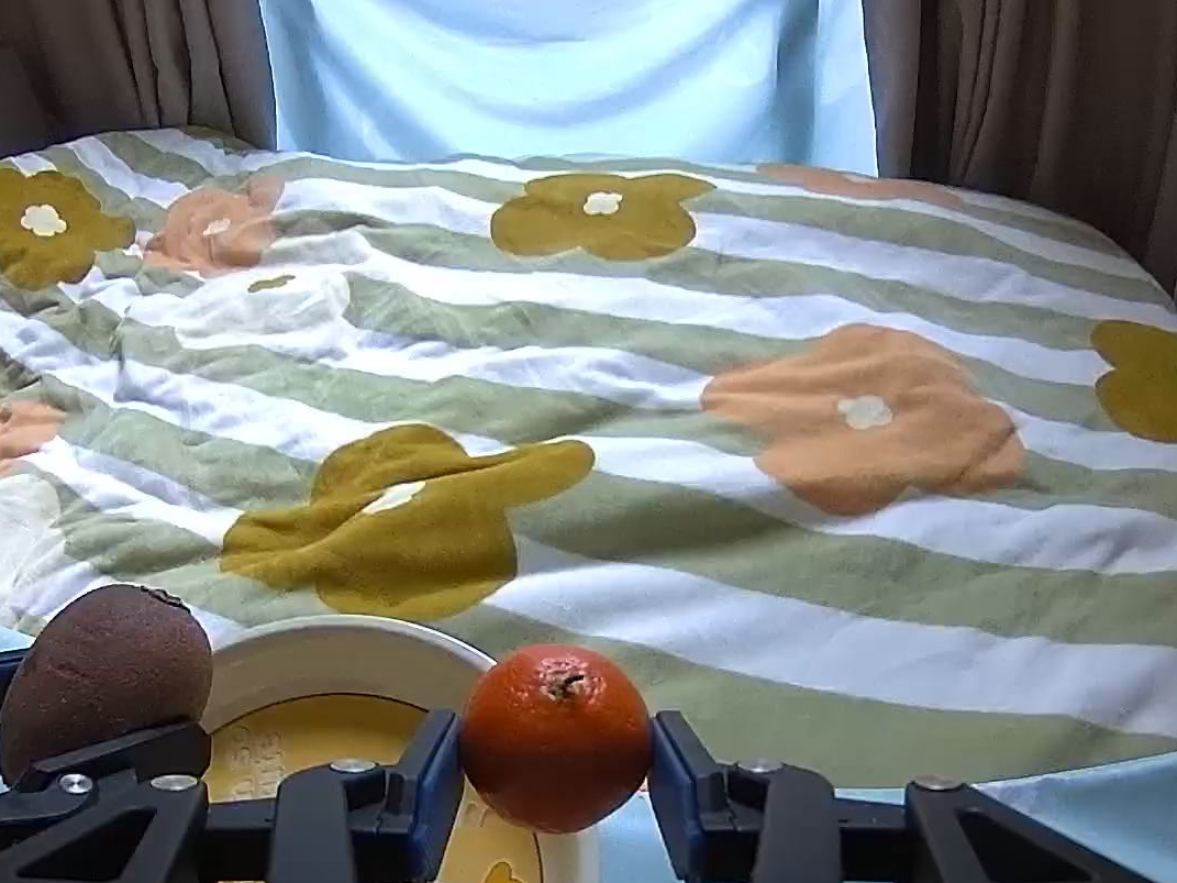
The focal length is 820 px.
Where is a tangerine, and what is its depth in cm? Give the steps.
Position in the image: (554, 730)
Edge pixels: (495, 665), (615, 809)
Size in pixels = √((615 - 495)² + (809 - 665)²) = 187 px
Actual size ≈ 3.1 cm
Depth = focal length × actual size / size in pixels = 820 × 3.1 / 187 = 13.6 cm
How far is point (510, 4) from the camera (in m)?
1.210
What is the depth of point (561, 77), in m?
1.285
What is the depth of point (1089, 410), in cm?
65.8
